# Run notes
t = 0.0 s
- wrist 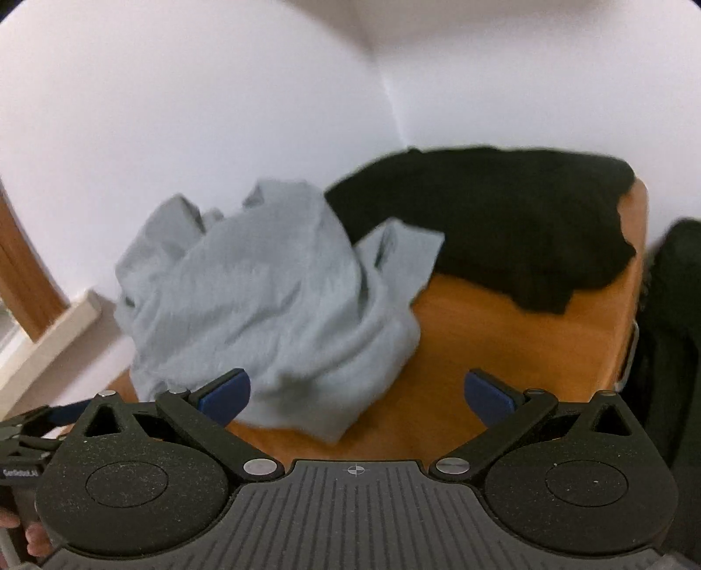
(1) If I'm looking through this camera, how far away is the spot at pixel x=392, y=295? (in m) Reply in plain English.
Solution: Around 0.258 metres.
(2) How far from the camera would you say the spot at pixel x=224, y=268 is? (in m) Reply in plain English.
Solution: Roughly 0.245 metres from the viewpoint.
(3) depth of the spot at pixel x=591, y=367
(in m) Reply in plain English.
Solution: 0.178 metres or so.
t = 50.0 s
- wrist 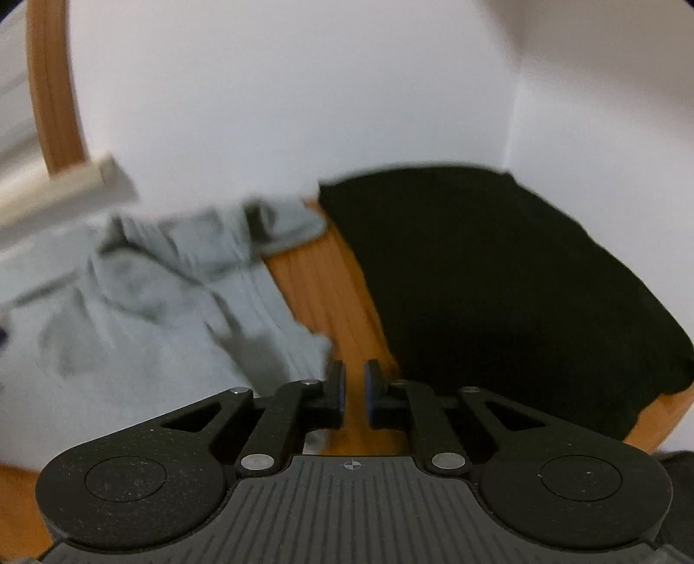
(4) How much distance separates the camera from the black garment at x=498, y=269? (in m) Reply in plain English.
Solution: That's 0.277 metres.
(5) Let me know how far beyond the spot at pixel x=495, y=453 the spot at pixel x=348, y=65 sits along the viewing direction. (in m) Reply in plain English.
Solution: Roughly 0.260 metres.
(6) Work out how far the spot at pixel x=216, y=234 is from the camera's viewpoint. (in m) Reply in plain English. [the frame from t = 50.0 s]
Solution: It's 0.317 metres away.
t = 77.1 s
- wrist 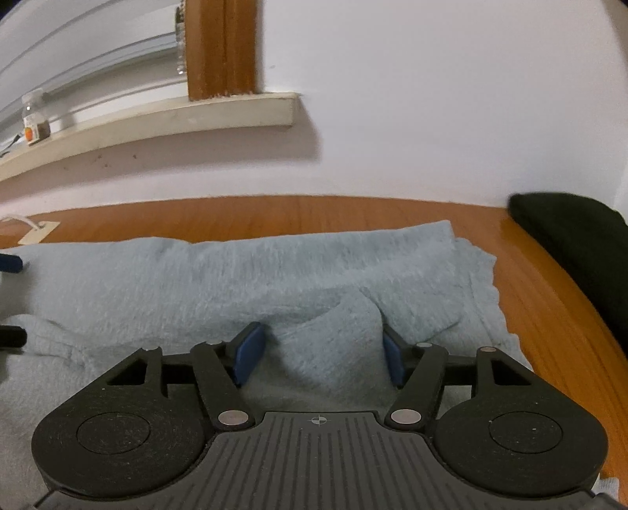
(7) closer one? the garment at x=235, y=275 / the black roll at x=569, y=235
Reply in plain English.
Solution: The garment, I think.
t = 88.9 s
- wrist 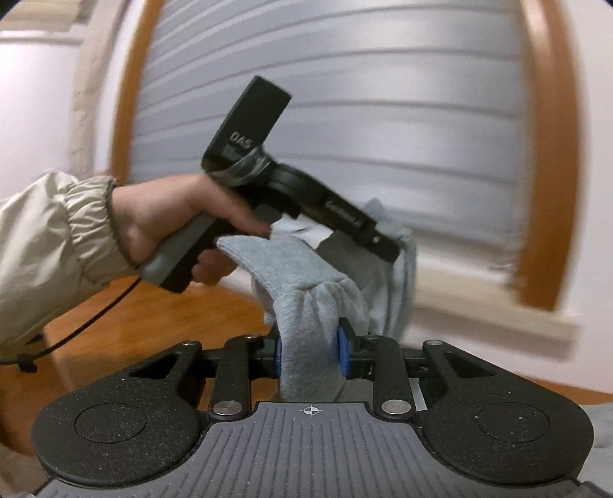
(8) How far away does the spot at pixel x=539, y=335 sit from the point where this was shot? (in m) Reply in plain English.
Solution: Close to 0.335 metres.
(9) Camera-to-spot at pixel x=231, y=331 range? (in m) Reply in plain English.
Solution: Depth: 0.441 metres.
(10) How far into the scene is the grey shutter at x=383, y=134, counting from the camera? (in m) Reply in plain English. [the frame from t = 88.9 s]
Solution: Looks like 0.491 metres.
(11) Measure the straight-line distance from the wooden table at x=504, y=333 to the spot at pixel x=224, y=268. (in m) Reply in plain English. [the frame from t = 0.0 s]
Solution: 0.220 metres
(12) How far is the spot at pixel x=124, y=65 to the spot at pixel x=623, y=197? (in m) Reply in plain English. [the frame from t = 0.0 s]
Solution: Around 0.633 metres.
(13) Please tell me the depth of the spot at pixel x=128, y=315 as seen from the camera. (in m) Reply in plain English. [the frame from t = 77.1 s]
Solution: The spot at pixel x=128, y=315 sits about 0.147 metres away.
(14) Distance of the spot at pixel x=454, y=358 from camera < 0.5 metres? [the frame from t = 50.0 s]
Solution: Yes.
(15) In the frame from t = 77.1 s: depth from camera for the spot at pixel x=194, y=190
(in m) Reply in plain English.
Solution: Depth: 0.324 metres.
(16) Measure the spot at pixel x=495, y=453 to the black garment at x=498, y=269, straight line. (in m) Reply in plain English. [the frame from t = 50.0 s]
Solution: That's roughly 0.245 metres.
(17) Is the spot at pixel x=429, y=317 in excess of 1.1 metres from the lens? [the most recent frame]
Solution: No.
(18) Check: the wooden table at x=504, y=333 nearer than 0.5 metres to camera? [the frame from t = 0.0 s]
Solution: Yes.
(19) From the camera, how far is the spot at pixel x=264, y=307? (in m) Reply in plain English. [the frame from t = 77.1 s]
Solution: I'd estimate 0.150 metres.
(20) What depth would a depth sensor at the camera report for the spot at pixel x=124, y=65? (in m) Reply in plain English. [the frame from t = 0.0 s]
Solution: Roughly 0.243 metres from the viewpoint.
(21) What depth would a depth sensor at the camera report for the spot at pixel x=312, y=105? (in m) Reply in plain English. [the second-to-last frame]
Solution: It's about 0.271 metres away.
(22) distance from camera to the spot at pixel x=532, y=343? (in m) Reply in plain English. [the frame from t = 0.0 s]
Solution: 0.211 metres or so.
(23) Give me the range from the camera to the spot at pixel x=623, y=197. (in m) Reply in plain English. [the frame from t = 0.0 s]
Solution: Approximately 0.300 metres.
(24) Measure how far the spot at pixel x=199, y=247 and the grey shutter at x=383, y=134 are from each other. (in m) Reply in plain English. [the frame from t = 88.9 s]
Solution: That's roughly 0.424 metres.
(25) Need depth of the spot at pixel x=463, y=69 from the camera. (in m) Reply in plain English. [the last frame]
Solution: 0.380 metres.
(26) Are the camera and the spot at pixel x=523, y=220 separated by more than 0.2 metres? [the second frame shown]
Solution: Yes.
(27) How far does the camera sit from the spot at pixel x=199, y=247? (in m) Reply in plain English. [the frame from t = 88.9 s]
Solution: 0.205 metres from the camera.
